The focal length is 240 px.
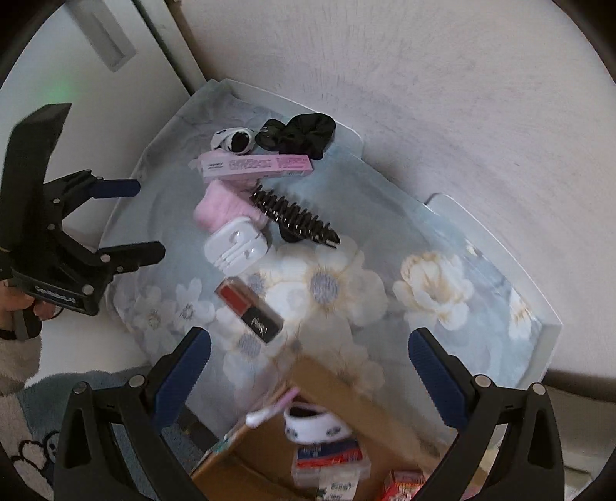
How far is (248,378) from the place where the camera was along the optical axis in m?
0.236

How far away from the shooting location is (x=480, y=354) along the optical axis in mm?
221

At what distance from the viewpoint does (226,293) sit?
240mm

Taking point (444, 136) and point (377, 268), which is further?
point (377, 268)

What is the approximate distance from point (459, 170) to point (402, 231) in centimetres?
9.6

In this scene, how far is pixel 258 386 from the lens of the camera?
0.768 ft

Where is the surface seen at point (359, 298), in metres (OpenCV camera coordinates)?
(0.055, 0.042, 0.239)

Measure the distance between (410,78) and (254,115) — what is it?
25.4cm

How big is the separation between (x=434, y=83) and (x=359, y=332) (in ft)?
0.782

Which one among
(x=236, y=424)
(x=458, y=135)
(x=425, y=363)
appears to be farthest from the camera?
(x=236, y=424)

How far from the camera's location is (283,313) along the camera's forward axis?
242 millimetres

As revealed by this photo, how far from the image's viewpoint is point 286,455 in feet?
0.678

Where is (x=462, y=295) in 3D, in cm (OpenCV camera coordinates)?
(18.1, 4.4, 23.1)

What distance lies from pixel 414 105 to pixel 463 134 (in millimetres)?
48

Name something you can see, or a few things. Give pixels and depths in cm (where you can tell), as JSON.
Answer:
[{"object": "white table", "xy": [546, 335]}, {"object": "cardboard box", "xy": [327, 389]}, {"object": "red lipstick box", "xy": [250, 310], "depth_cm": 23.8}, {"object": "white door", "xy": [96, 96]}, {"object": "light blue floral cloth", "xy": [346, 285], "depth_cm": 24.2}]

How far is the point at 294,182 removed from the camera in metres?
0.274

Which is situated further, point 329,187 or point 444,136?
point 329,187

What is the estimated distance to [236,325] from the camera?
0.807 ft
